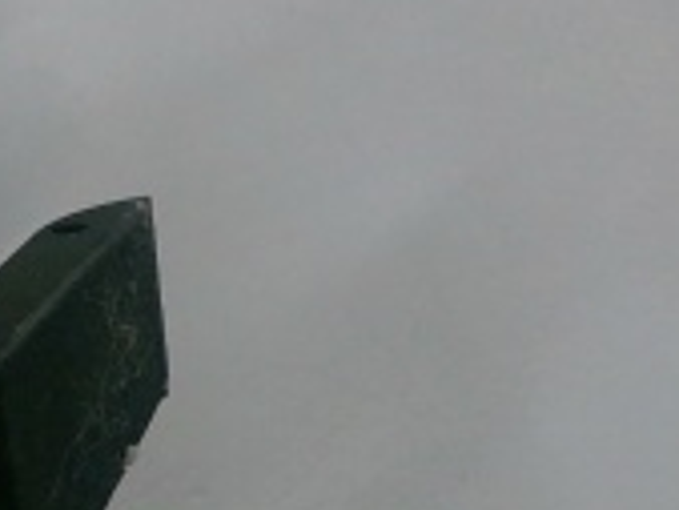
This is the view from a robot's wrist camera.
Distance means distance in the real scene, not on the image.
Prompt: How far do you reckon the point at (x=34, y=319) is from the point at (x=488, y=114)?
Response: 17.0 cm

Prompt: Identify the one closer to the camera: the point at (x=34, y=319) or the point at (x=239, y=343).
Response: the point at (x=34, y=319)

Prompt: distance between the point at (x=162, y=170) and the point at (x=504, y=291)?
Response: 8.9 cm

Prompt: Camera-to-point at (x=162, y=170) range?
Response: 22.1 cm

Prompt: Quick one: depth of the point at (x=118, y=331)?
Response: 9.6 cm

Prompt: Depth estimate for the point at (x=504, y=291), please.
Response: 20.6 cm

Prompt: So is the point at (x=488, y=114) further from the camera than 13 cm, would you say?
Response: yep

